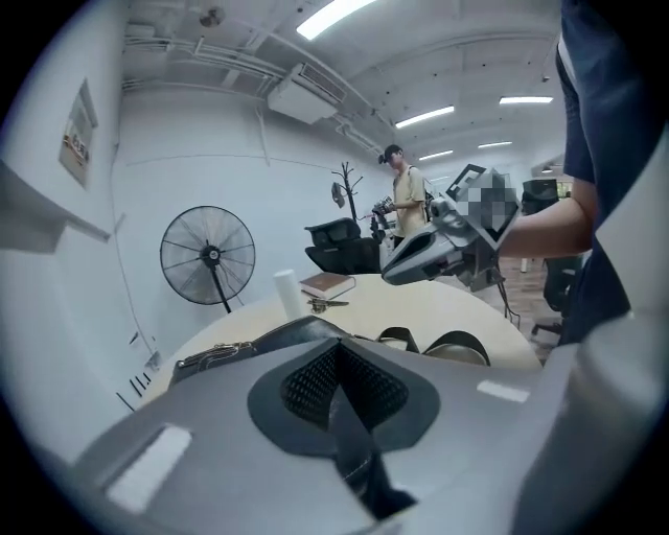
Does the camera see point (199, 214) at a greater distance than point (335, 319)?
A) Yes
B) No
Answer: A
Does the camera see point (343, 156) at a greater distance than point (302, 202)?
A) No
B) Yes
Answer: B
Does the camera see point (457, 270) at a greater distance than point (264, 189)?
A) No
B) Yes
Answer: A
